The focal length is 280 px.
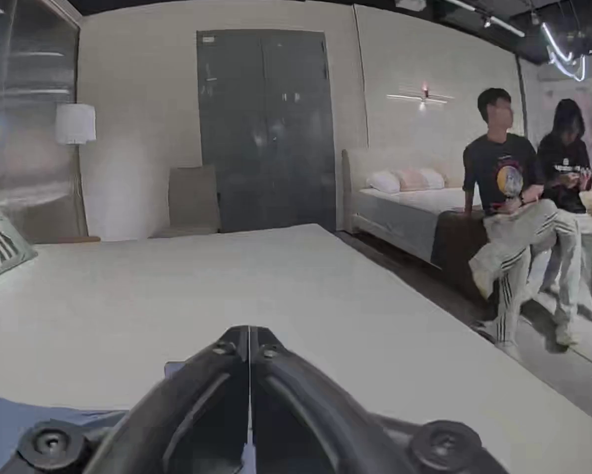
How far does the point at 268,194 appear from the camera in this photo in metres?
2.97

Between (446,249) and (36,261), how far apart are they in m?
2.24

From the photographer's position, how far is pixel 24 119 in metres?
1.31

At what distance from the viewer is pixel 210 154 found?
2.69 m

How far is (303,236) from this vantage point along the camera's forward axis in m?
1.27

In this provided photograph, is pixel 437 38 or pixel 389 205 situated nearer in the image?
pixel 389 205

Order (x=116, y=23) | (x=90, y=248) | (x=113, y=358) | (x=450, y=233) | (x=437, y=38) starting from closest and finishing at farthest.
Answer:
(x=113, y=358), (x=90, y=248), (x=450, y=233), (x=116, y=23), (x=437, y=38)

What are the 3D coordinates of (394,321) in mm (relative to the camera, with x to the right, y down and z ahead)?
(223, 190, 600)

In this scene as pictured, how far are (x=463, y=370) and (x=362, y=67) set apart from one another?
331.9 cm

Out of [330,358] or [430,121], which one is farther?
[430,121]

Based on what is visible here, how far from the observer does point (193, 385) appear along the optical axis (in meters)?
0.07

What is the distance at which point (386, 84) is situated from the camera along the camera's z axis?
2.97m

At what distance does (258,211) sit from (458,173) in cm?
242.6

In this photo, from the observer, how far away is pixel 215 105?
257.8 cm

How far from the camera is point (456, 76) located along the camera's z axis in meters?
3.21

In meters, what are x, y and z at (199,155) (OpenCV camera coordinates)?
(-0.978, -0.825, 2.660)

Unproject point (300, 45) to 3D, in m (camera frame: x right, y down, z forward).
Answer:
(0.108, -2.088, 2.626)

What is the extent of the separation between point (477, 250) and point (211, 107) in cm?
262.0

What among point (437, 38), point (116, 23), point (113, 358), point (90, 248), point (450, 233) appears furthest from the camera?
point (437, 38)

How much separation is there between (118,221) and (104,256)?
6.297 feet

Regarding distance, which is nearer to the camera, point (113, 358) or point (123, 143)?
point (113, 358)

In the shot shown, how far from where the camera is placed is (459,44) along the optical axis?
3.12 meters

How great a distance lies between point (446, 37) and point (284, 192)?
3.32 meters
